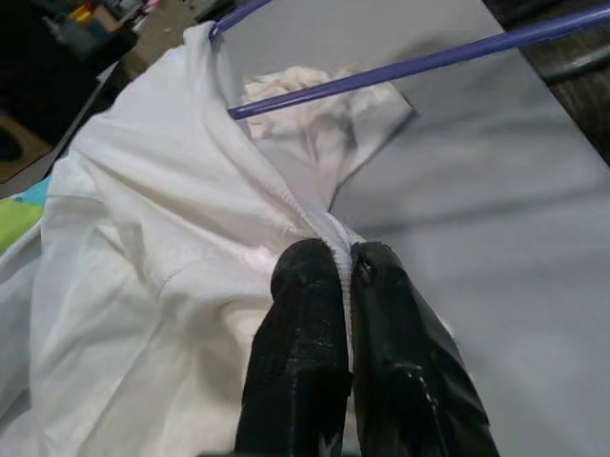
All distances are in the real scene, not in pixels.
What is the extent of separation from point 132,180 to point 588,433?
0.662 feet

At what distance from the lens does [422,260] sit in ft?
0.69

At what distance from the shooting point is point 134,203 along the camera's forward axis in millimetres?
167

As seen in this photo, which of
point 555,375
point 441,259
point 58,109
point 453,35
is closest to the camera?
point 555,375

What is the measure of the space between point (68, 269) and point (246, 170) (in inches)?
5.07

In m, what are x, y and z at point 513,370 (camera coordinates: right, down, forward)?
(0.085, 0.058, 0.159)

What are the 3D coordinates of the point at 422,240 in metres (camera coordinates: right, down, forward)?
(0.064, 0.005, 0.217)

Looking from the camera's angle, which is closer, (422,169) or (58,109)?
(422,169)

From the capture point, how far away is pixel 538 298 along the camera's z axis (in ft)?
0.56

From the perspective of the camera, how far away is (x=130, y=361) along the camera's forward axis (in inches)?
7.49

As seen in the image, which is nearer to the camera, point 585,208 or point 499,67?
point 585,208

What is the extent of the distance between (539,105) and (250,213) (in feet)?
0.67

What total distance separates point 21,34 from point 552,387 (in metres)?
1.13

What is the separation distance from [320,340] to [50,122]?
100.6cm

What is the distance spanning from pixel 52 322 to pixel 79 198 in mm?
64

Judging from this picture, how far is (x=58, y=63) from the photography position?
0.89 meters

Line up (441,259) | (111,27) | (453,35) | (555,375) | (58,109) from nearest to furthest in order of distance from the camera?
(555,375) → (441,259) → (453,35) → (58,109) → (111,27)

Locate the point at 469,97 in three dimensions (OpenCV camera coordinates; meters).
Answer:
(0.109, -0.091, 0.258)

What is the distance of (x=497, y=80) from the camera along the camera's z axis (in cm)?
25.5

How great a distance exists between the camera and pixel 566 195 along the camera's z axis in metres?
0.19

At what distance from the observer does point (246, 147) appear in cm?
13.6

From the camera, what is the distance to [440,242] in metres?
0.21

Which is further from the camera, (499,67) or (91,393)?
(499,67)
